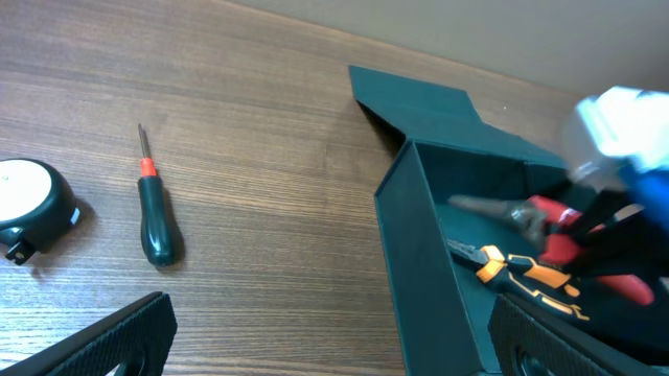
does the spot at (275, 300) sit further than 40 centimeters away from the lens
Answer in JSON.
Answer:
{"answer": false}
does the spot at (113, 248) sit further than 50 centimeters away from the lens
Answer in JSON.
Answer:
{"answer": false}
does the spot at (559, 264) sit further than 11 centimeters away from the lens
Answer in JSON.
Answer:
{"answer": true}
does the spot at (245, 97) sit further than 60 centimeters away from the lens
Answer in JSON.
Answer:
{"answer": false}
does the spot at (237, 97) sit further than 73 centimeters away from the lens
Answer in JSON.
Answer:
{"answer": false}
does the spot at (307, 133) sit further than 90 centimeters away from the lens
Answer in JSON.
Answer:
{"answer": false}
